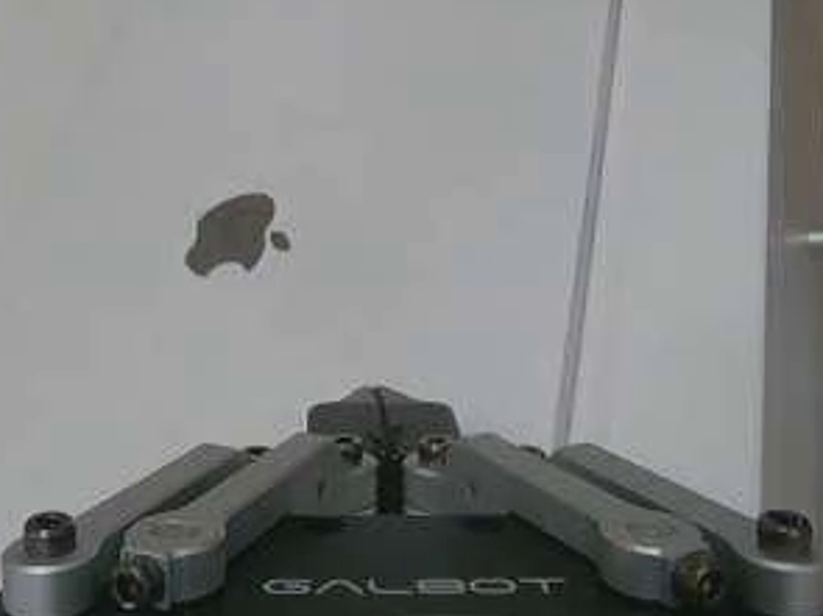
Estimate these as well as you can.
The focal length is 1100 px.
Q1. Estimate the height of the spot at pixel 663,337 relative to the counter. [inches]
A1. 0.0 inches

